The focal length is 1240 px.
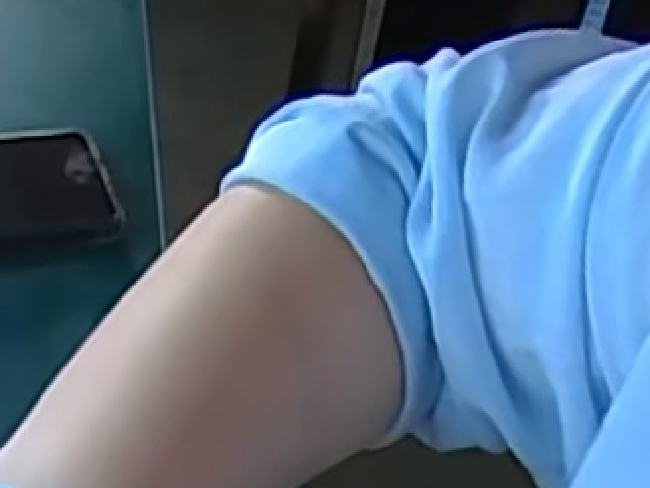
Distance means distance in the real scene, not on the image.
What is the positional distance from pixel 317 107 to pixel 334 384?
0.285 feet

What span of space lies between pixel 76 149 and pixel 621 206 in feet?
1.065

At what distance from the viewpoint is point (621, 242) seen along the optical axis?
300mm

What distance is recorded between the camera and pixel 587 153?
31.1 cm

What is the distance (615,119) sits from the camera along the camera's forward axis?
31.1 cm

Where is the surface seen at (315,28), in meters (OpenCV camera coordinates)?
(-0.019, -0.282, 1.677)

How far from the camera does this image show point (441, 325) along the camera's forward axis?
1.122 feet

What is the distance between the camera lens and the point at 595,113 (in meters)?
0.318

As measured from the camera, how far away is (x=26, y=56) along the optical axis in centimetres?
63.6

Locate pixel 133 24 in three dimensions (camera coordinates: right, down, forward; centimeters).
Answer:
(-10.8, -12.4, 69.7)

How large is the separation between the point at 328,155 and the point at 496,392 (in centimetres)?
7.7

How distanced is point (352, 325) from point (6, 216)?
0.764ft

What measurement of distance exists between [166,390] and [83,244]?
23.6cm

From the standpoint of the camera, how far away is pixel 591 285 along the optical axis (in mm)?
309

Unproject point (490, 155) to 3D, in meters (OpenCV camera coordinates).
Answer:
(0.040, -0.022, 0.330)

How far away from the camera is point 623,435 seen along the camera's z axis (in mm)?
293

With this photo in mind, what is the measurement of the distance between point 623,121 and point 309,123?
0.290 ft

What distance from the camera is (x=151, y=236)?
1.753 feet
